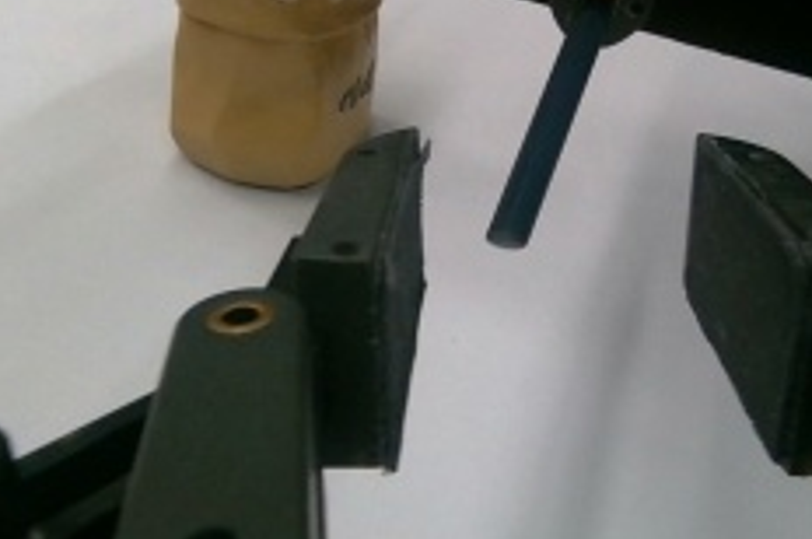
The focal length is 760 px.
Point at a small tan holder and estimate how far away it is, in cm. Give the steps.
Position in the image: (274, 57)
Edges: (176, 41), (371, 57)
Span in pixels = √((371 - 176)² + (57 - 41)²) = 196 px
True span ≈ 6.6 cm
Distance from the camera = focal length × true span / span in pixels = 760 × 6.6 / 196 = 25.6 cm
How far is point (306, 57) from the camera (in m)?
0.252
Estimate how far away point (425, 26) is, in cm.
40.7
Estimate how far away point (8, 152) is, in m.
0.272
